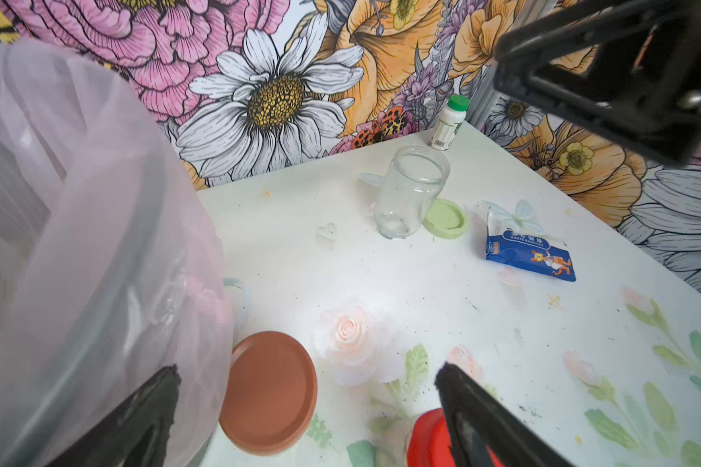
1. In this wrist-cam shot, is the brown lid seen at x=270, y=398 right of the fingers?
no
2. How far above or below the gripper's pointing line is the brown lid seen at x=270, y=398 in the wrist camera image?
114 millimetres down in the wrist view.
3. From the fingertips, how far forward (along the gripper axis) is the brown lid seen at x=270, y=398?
68 millimetres or so.
